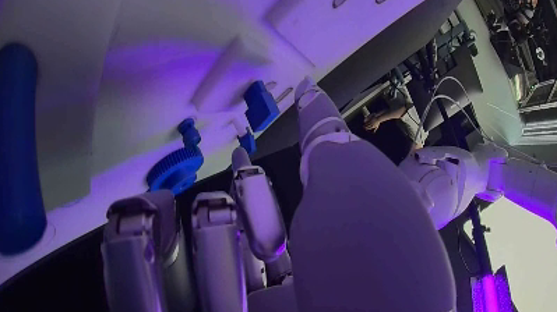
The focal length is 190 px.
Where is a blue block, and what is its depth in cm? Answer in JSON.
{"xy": [263, 110], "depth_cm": 12.8}
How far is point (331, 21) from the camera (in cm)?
12.6
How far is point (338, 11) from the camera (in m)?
0.12
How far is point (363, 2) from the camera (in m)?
0.12
